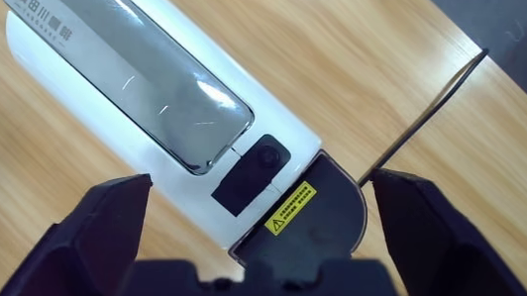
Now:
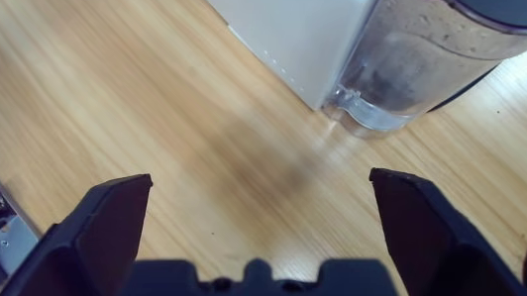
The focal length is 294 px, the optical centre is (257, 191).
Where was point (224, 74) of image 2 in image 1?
[158, 203]
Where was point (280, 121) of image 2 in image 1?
[205, 237]
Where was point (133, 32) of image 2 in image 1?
[80, 172]
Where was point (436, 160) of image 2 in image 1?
hidden
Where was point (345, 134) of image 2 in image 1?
hidden
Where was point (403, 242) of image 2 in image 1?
on the gripper
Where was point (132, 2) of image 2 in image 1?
[76, 146]
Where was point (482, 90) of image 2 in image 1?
hidden
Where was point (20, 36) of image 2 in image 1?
out of view
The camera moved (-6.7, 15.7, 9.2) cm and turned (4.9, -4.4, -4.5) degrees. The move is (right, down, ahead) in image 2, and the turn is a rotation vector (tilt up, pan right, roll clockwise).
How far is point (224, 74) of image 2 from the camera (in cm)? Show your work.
Match in image 1: (158, 203)
Lens distortion: small
With the camera's turn undone = (158, 203) rotated by (-4.9, 4.4, 4.5) degrees = (180, 221)
Parallax in y = 221 − 74 = 147 px
Pixels from centre = 221 − 191 = 30 px
Depth = (focal length × move down − pixels from centre × move ahead) / parallax = (294 × 15.7 − 30 × 9.2) / 147 = (4615.8 − 276) / 147 = 4339.8 / 147 = 29.5 cm
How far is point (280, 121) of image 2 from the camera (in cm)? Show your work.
Match in image 1: (205, 237)
Lens distortion: small
With the camera's turn undone = (205, 237) rotated by (-4.9, 4.4, 4.5) degrees = (223, 259)
Parallax in y = 259 − 121 = 138 px
Pixels from centre = 259 − 191 = 68 px
Depth = (focal length × move down − pixels from centre × move ahead) / parallax = (294 × 15.7 − 68 × 9.2) / 138 = (4615.8 − 625.6) / 138 = 3990.2 / 138 = 28.9 cm
